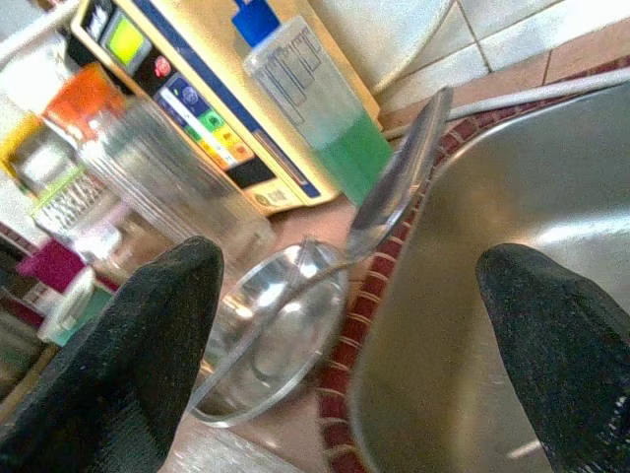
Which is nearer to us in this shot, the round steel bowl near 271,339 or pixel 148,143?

round steel bowl near 271,339

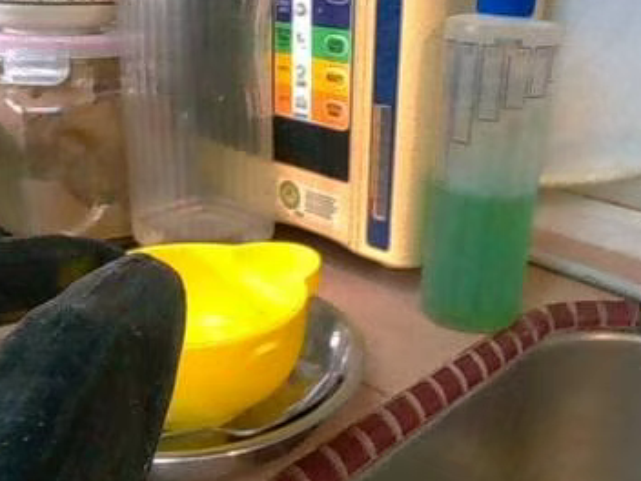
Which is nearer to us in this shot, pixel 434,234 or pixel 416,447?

pixel 416,447

